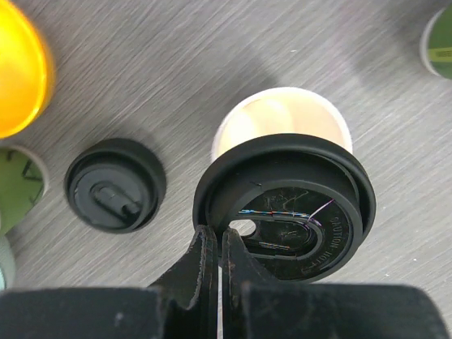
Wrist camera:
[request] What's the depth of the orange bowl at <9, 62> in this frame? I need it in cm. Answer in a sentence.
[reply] The distance between the lens and the orange bowl at <9, 62> is 26.8 centimeters.
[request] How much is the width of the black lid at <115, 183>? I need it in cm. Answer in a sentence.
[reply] The span of the black lid at <115, 183> from edge to edge is 8.5 centimeters.
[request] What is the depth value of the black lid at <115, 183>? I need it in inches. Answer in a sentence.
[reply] The distance from the camera to the black lid at <115, 183> is 11.1 inches.
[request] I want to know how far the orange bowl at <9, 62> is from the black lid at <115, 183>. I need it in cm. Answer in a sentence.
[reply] The Euclidean distance from the orange bowl at <9, 62> to the black lid at <115, 183> measures 13.5 centimeters.
